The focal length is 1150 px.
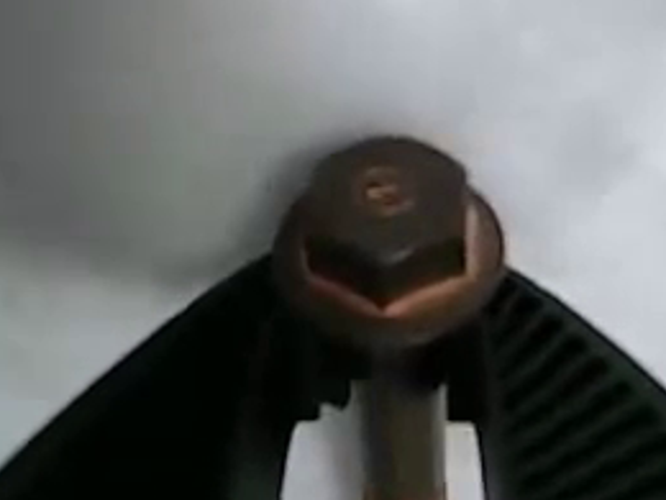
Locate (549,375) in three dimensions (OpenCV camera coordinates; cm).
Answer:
(2.0, 1.2, 10.9)

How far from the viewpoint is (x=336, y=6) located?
104mm

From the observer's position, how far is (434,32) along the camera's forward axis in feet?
0.346

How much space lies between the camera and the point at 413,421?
0.126 metres

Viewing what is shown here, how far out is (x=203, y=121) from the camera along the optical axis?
11.5 cm

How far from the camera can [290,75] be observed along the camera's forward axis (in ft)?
0.361

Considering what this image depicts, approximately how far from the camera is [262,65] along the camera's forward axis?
109 mm

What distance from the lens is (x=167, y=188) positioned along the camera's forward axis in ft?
0.398

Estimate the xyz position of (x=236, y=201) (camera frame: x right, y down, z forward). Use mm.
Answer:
(-10, -5, 122)

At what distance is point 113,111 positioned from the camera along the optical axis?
0.375ft

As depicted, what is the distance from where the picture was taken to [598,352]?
10.9 cm

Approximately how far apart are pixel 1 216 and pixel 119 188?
0.013 meters

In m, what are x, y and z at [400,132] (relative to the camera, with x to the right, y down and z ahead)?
(0.007, -0.012, 0.114)
